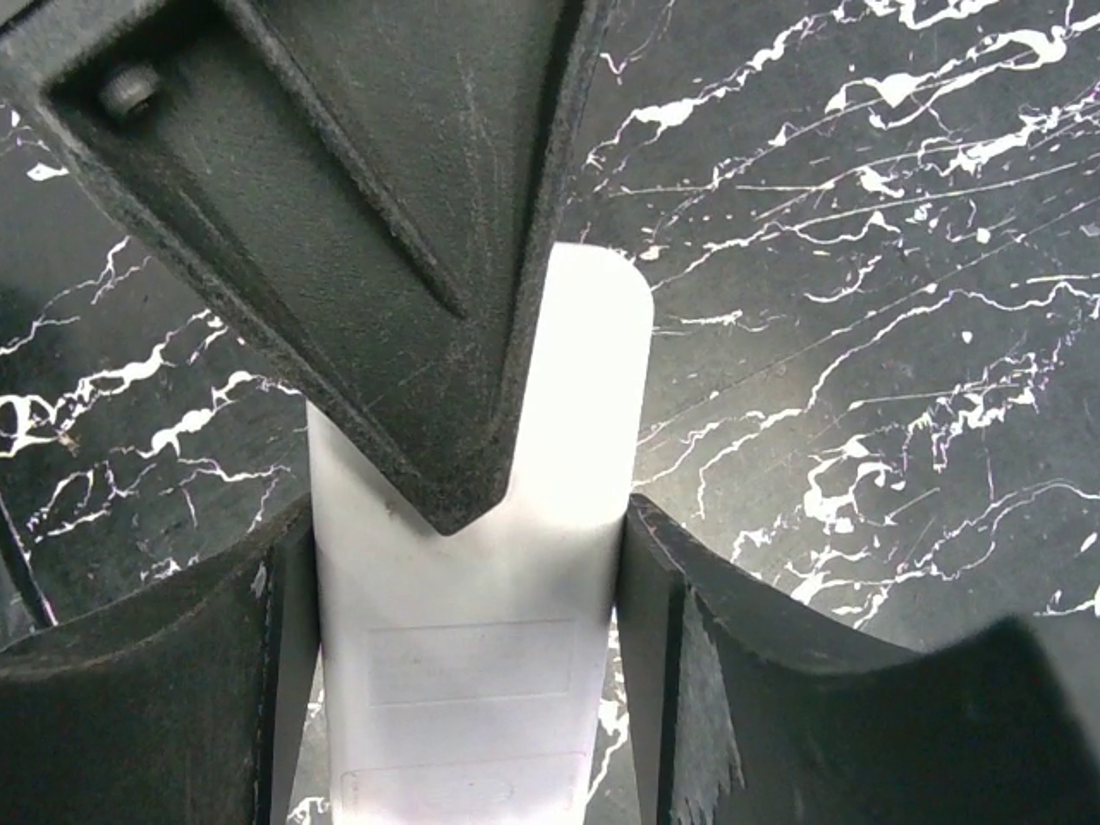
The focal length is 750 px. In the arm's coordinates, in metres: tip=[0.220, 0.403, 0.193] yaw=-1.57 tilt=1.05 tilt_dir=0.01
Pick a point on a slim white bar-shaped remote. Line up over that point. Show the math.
Slim white bar-shaped remote: pixel (466, 614)
Where the gripper would land: (472, 508)
Offset right in the image ≈ 0.000 m
Offset up in the image ≈ -0.019 m
Image right, in the arm's axes = (cos(yaw), sin(yaw)) = (cos(-1.57), sin(-1.57)) = (0.001, -1.000)
Image up, in the arm's axes = (-sin(yaw), cos(yaw)) = (1.000, 0.001)
Move = offset right * image right + offset up * image up = 0.000 * (0.001, -1.000) + (-0.019) * (1.000, 0.001) = (-0.019, 0.000) m
Target = tip + move = (0.220, 0.403) + (-0.019, 0.000) = (0.201, 0.403) m
Length of the move = sqrt((-0.019)^2 + 0.000^2) = 0.019 m
Lined up before the move (within 0.02 m)? 0.019 < 0.02, so yes
